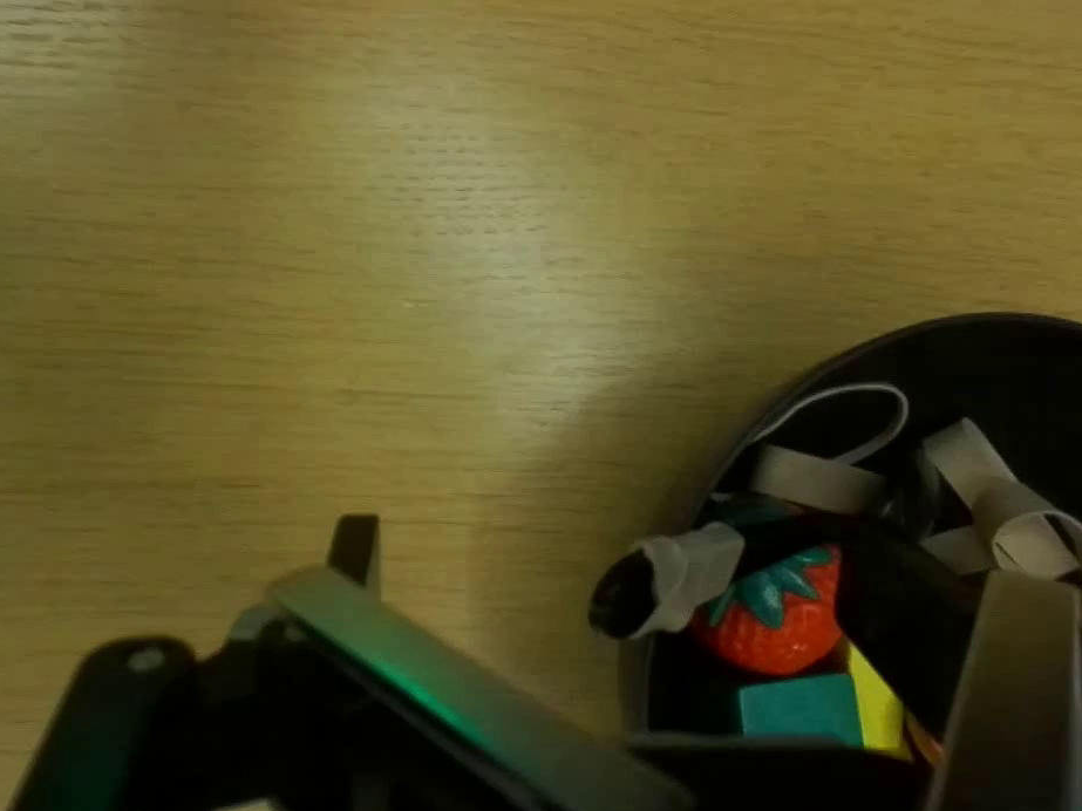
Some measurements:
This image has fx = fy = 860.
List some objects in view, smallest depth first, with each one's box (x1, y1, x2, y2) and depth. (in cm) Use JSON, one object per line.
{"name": "red toy strawberry", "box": [689, 545, 842, 676], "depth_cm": 20.7}
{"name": "teal block", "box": [737, 674, 863, 748], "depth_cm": 21.9}

